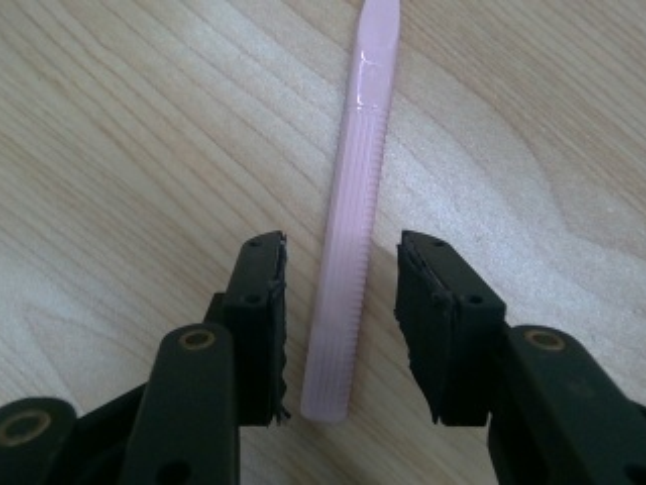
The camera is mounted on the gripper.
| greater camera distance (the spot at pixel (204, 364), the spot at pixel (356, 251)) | the spot at pixel (356, 251) |
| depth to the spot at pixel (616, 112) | 12.6 centimeters |
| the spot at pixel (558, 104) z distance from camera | 12.6 centimeters |
